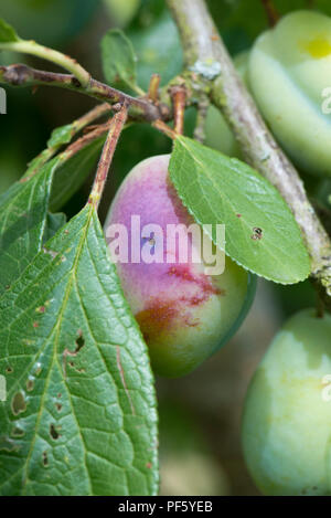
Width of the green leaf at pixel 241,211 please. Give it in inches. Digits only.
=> 0.7
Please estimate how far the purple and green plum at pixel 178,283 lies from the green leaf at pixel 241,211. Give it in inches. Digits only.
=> 0.8
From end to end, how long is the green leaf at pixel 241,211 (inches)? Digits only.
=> 1.6
